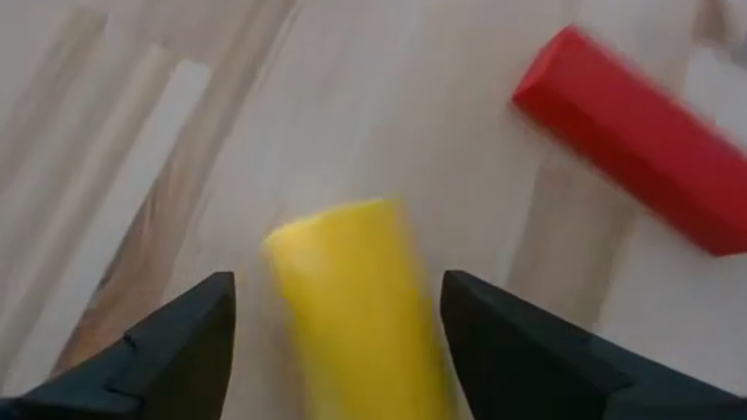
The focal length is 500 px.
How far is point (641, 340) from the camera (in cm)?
13.2
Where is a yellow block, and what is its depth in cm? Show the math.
Position in the image: (383, 405)
Edges: (305, 373), (436, 336)
Size in pixels = √((436 - 305)² + (373 - 336)²) = 136 px
True size ≈ 3.0 cm
Distance = focal length · true size / size in pixels = 500 · 3.0 / 136 = 11.0 cm
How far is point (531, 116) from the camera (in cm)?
14.3
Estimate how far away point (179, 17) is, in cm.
13.2
